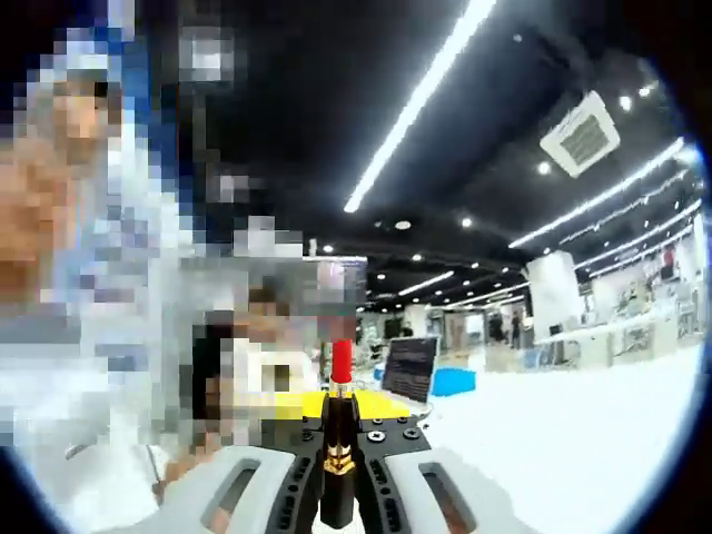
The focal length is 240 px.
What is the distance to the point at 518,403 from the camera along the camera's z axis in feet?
1.72

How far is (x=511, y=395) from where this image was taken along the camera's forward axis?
2.040ft

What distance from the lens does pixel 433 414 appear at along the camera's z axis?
24.47 inches

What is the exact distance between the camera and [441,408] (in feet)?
2.18

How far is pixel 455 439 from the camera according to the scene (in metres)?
0.41

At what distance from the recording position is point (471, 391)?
31.78 inches

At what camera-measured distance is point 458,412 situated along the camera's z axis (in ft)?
1.95

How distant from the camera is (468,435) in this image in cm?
41.3

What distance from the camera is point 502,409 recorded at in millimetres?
517
